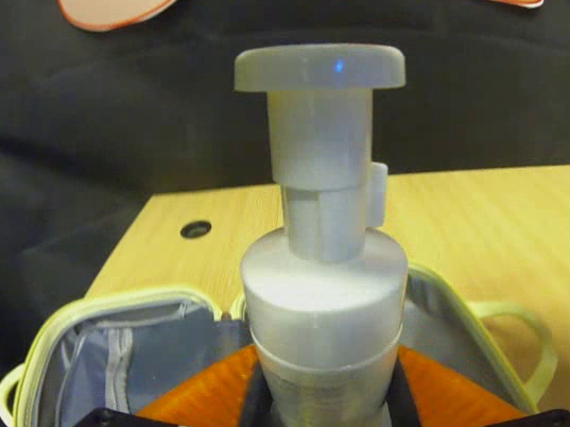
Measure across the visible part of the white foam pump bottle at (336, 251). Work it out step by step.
Real span ≈ 4.4 cm
Endpoints: (245, 253), (402, 251)
Apparent span = √((402 - 245)² + (253 - 251)²) = 157 px
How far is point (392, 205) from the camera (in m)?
0.594
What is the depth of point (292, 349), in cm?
8.6
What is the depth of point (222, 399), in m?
0.092
